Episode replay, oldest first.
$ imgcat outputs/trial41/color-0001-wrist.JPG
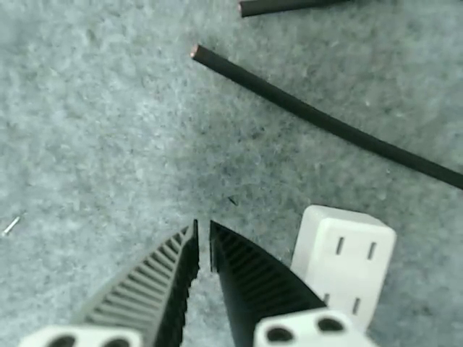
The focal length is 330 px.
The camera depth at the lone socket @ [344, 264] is 11.7 cm.
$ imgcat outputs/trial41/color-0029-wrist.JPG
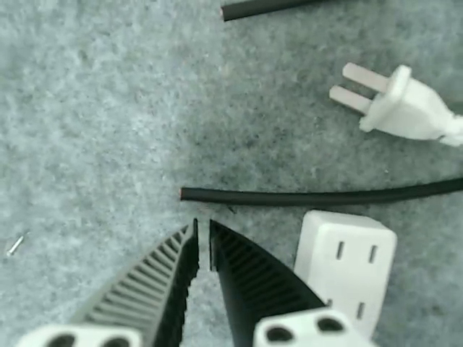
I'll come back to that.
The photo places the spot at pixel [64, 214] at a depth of 12.9 cm.
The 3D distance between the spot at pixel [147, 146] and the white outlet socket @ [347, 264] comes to 8.5 cm.
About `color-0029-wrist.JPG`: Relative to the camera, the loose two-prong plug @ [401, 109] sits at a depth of 10.5 cm.
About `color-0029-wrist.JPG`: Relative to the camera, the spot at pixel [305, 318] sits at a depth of 7.4 cm.
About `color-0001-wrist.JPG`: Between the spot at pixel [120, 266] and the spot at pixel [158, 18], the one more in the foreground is the spot at pixel [158, 18].
